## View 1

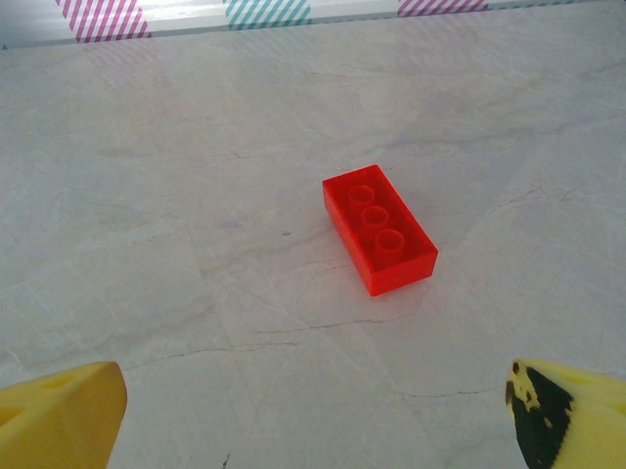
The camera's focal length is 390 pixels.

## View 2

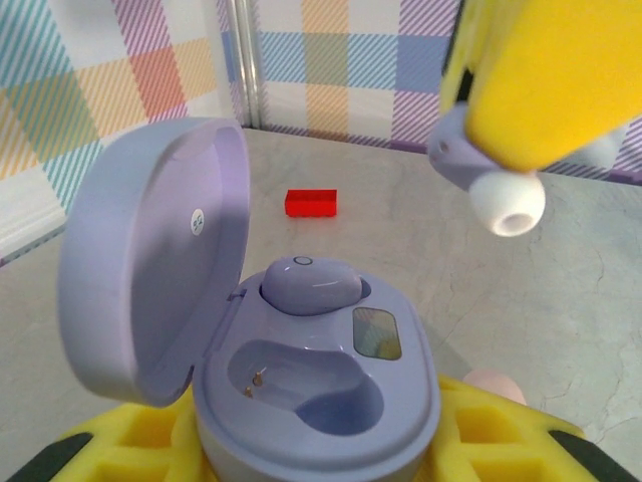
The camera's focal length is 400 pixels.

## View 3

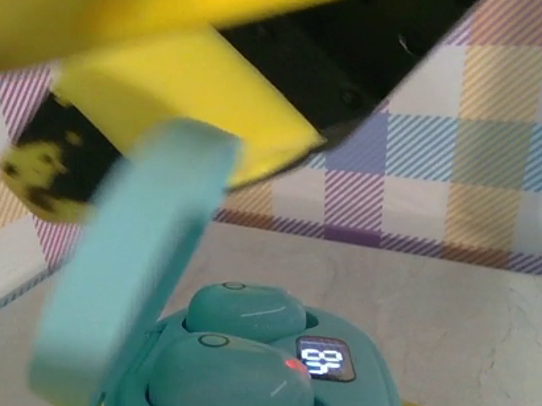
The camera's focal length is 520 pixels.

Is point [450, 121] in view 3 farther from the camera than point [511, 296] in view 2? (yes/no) yes
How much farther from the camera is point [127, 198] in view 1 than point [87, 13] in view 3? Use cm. 19.8 centimetres
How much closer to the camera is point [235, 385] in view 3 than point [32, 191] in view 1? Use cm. 19.5 centimetres
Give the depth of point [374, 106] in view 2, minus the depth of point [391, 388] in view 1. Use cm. 56.2 centimetres
